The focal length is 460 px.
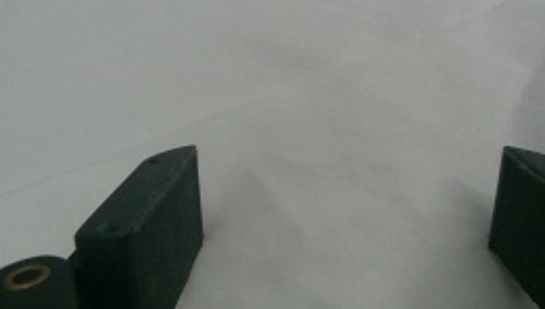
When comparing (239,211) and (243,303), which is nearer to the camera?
(243,303)

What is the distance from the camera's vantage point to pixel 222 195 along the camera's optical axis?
14.0cm

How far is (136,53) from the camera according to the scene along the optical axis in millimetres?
183

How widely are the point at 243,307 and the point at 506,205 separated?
0.06m

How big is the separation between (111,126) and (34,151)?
27 millimetres

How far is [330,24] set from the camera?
184 mm

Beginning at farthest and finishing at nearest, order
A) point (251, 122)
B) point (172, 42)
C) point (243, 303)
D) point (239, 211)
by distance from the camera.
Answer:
point (172, 42) > point (251, 122) > point (239, 211) > point (243, 303)

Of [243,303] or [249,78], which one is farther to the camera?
[249,78]

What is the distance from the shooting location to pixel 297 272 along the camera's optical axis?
0.426 ft

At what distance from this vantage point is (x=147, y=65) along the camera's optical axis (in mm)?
180

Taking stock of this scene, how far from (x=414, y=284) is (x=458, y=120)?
0.07 meters

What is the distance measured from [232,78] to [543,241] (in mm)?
123

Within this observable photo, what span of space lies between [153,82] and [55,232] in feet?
0.22

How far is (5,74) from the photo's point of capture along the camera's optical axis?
0.18 meters

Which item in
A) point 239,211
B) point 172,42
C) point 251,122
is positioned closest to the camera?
point 239,211

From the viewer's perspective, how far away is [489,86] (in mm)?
162

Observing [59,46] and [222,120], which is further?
[59,46]

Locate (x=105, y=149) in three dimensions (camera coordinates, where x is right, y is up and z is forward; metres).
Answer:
(-0.058, 0.002, 0.162)

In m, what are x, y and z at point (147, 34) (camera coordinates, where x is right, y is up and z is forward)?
(-0.050, 0.048, 0.187)

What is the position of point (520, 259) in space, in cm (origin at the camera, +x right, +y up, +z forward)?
(5.2, -2.2, 9.1)

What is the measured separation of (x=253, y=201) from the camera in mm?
140

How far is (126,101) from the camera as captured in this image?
173mm
